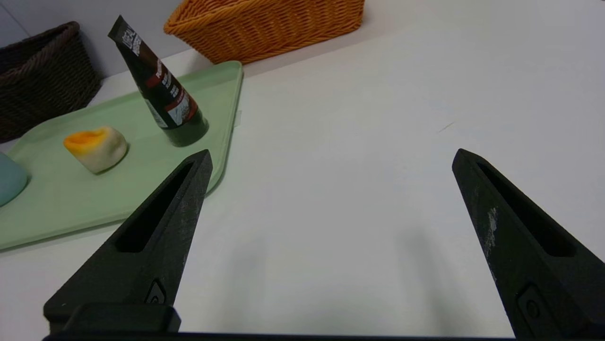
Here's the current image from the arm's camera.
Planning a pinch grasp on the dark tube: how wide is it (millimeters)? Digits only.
34

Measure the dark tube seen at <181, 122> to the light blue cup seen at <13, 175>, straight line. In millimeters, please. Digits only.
238

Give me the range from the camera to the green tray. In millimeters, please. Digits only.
328

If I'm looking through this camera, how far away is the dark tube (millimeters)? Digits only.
318

